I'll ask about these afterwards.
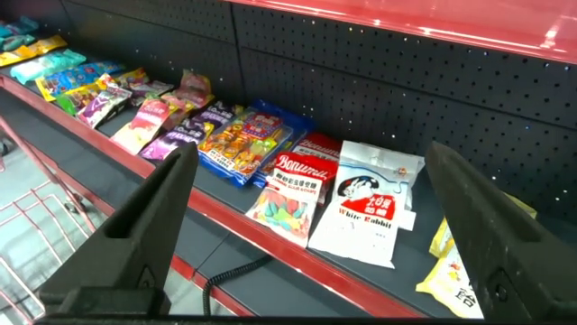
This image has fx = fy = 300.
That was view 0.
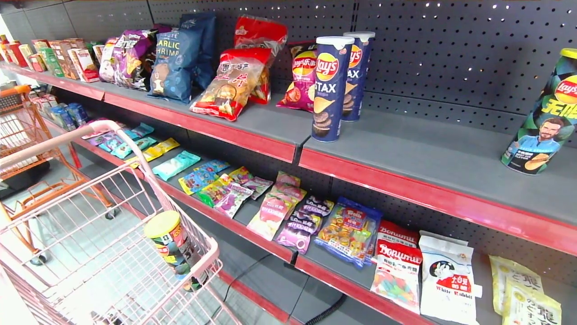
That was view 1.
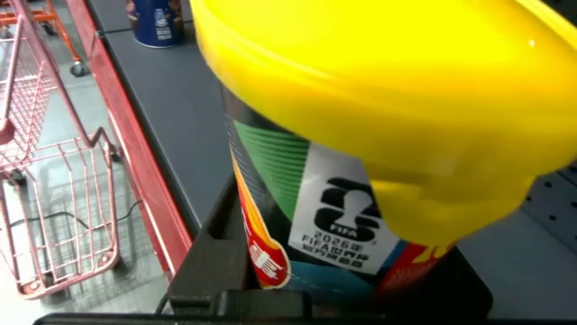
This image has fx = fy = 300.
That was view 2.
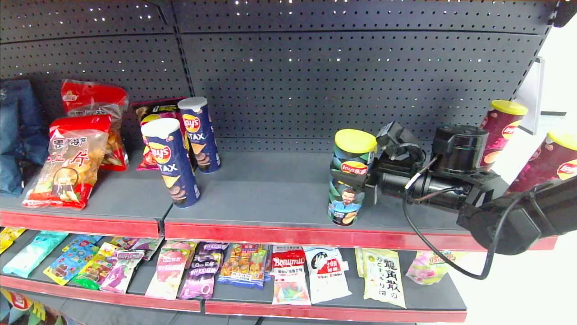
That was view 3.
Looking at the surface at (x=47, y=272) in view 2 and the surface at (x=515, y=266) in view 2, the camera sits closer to the surface at (x=515, y=266) in view 2.
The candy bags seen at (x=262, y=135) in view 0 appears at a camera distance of 66.7cm.
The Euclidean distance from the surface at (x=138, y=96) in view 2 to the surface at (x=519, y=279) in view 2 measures 40.5cm.
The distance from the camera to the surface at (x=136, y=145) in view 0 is 70.0cm.
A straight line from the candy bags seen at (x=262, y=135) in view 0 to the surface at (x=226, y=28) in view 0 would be 26.8cm long.
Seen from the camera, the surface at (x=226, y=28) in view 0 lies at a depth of 69.1cm.
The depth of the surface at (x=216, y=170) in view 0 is 61.1cm.
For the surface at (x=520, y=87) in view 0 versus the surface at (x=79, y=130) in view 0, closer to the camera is the surface at (x=520, y=87) in view 0.
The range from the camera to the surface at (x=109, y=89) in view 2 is 34.7cm.
